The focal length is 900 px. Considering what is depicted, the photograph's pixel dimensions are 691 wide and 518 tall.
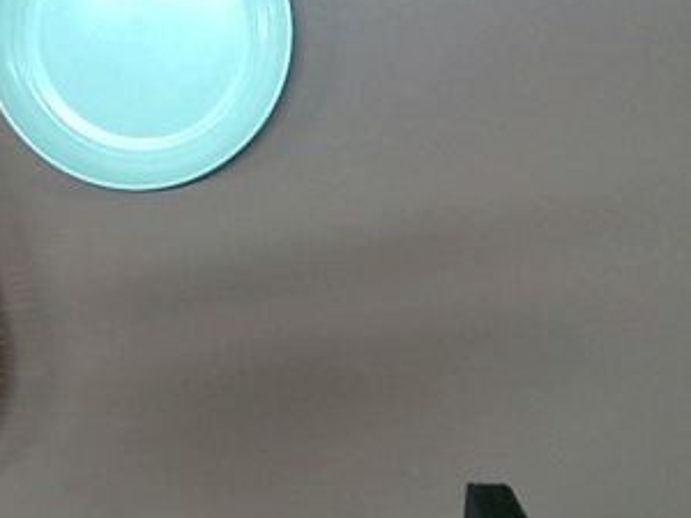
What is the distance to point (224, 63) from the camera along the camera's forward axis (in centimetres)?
56.1

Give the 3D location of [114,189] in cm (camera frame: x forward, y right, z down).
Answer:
(58.3, -15.4, -4.6)

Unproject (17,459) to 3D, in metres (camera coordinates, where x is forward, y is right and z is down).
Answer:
(0.626, -0.231, 0.141)

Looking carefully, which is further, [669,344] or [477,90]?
[669,344]

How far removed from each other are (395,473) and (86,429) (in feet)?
0.71

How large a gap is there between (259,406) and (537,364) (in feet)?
0.62

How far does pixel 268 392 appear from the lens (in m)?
0.62

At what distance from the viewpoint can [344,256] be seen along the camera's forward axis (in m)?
0.60

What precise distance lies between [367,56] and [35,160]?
0.754 ft

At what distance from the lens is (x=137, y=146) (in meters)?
0.57

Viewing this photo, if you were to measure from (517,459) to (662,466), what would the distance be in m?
0.10

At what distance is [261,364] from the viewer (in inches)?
24.29

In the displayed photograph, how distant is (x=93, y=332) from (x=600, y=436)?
1.156 ft

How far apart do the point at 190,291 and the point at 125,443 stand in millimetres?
119

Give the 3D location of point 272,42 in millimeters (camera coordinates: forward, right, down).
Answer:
(549, -46, -136)

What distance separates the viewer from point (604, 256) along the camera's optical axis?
61.0 centimetres

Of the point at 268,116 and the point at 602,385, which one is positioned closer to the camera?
the point at 268,116

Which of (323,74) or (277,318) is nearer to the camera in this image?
(323,74)

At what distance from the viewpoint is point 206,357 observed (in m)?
0.61

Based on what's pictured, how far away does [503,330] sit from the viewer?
2.031 ft

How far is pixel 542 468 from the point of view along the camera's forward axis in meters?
0.64
